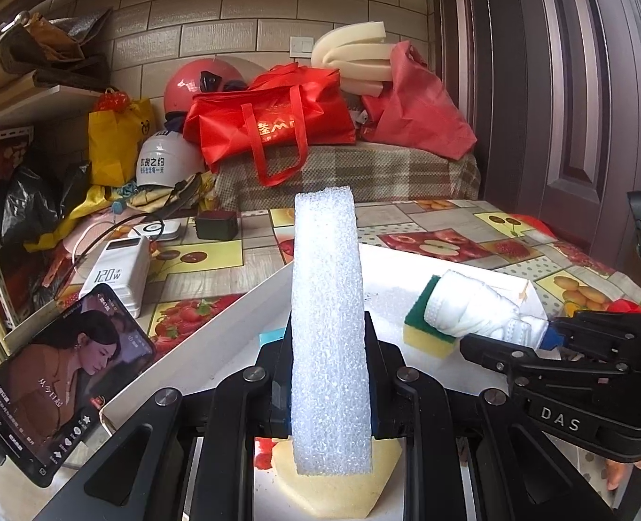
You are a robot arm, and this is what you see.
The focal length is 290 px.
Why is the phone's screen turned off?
It isn't; it's lit up, showing a picture of a woman.
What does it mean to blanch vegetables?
Boil them briefly, then cool them in ice water.
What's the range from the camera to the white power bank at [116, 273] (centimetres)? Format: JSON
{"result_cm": 26.0}
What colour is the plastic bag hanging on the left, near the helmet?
Yellow.
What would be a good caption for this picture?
A black gripper holds up a strip of white foam over a cluttered table.
